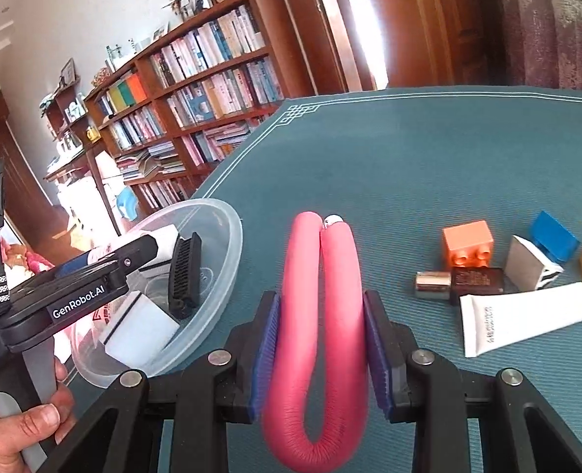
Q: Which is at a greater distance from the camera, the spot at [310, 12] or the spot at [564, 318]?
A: the spot at [310, 12]
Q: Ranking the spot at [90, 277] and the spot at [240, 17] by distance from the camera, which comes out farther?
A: the spot at [240, 17]
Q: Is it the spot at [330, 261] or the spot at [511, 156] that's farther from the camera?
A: the spot at [511, 156]
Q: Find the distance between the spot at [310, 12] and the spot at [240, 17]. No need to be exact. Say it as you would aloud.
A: two hundred ninety-four millimetres
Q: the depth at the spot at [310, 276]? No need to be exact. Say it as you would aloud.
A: one hundred eighteen millimetres
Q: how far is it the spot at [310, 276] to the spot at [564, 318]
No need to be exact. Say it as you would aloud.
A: one hundred fifty-one millimetres
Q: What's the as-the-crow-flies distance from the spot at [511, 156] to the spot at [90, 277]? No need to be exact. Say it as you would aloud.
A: three hundred sixty-five millimetres
